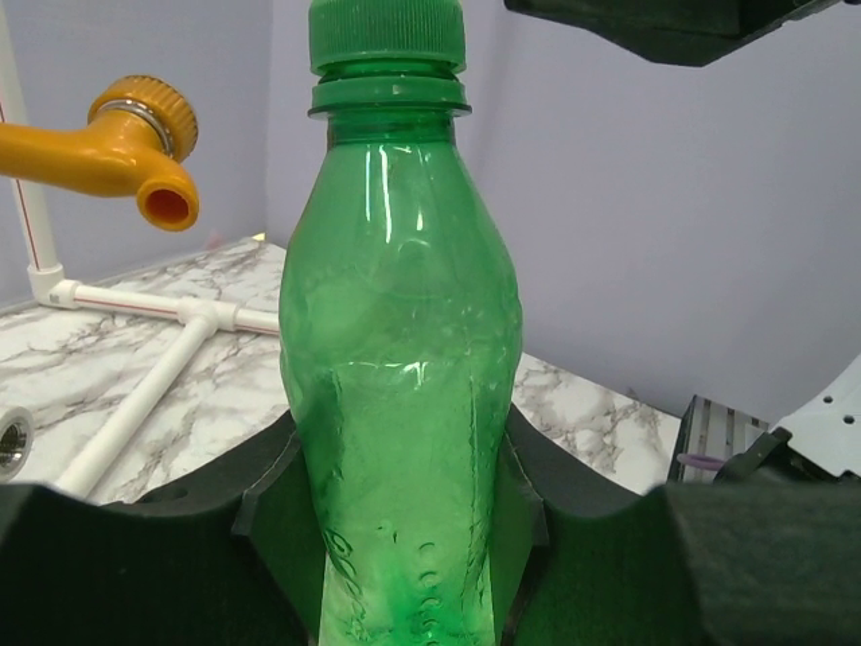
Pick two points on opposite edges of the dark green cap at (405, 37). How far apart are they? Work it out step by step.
Actual size ≈ 2.8 cm
Edge pixels: (310, 37), (464, 37)
Size in the image = 464 − 310 = 154 px
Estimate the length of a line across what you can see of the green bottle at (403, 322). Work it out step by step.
Actual size ≈ 4.7 cm
Edge pixels: (281, 322), (521, 322)
Size in the image = 521 − 281 = 240 px
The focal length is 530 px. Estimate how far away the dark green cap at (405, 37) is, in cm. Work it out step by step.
Depth = focal length × actual size / size in the image = 530 × 2.8 / 154 = 9.6 cm
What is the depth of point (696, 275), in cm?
63.7
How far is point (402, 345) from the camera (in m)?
0.093
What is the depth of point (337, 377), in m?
0.094
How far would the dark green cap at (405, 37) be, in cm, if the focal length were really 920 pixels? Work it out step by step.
Depth = focal length × actual size / size in the image = 920 × 2.8 / 154 = 16.7 cm
